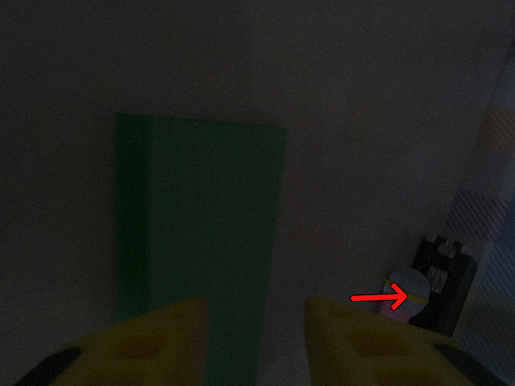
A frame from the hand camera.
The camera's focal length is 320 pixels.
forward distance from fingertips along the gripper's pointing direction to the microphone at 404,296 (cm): 21.4
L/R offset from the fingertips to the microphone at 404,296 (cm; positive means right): 18.0
